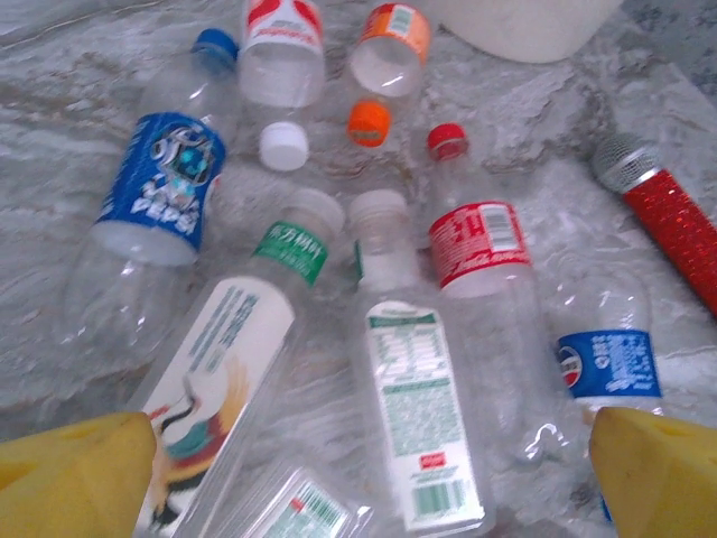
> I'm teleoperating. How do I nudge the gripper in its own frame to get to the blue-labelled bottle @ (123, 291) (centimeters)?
12.8 cm to the left; 3.7 cm down; 13.0 cm forward
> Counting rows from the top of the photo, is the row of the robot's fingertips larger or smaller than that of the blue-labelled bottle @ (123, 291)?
larger
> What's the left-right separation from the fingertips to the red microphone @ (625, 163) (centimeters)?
21.2 cm to the right
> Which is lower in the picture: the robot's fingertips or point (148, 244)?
the robot's fingertips
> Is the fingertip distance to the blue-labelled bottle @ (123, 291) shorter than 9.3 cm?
no
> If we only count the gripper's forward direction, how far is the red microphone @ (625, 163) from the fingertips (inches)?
11.7 in
